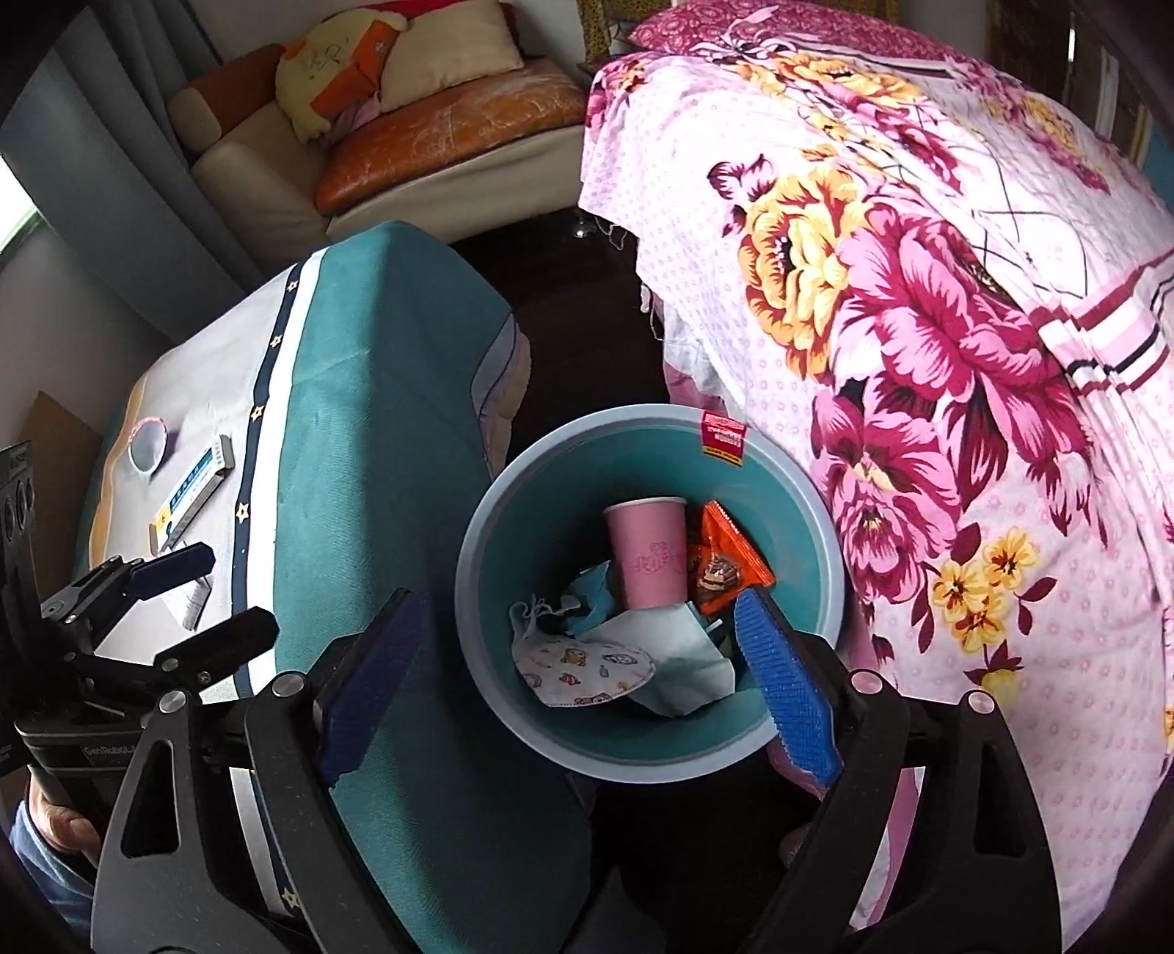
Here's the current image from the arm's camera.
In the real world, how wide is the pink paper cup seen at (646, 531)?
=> 5.8 cm.
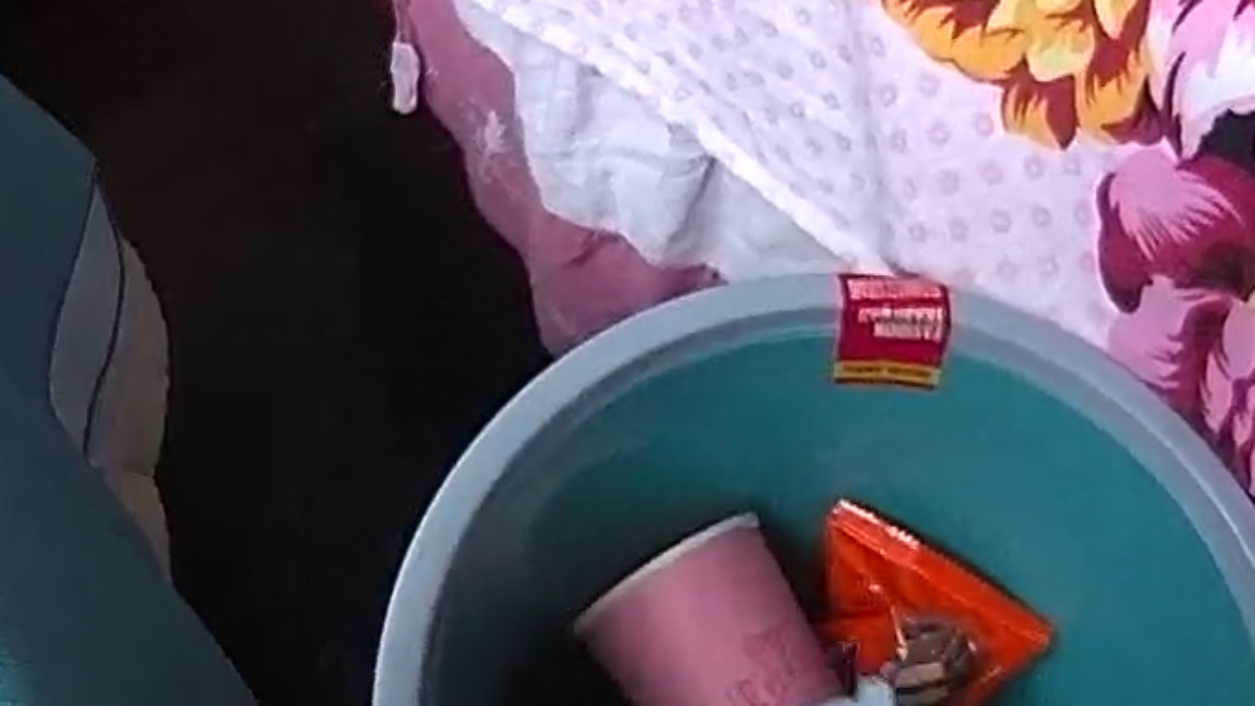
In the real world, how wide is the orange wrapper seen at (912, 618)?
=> 4.6 cm.
